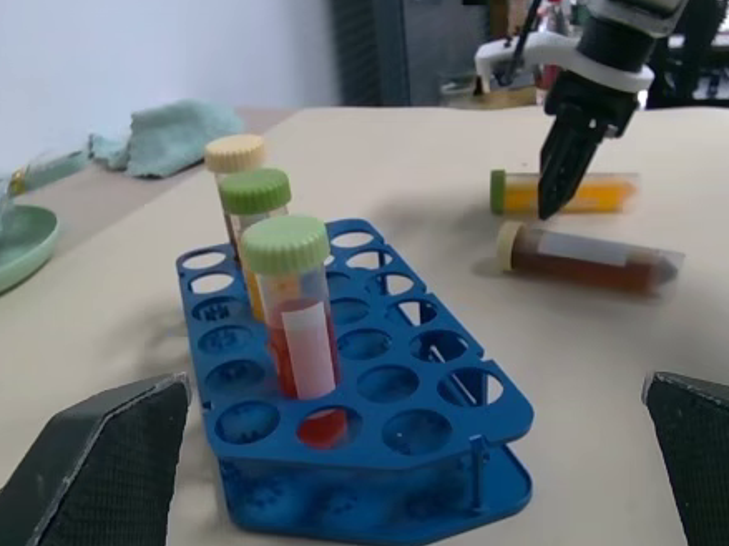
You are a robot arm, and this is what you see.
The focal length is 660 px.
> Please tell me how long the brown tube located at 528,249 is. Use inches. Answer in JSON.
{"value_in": 4.4}
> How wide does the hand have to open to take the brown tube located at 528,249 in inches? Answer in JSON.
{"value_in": 1.1}
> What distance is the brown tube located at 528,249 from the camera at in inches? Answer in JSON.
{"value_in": 17.2}
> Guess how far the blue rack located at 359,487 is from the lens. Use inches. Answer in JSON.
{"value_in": 11.4}
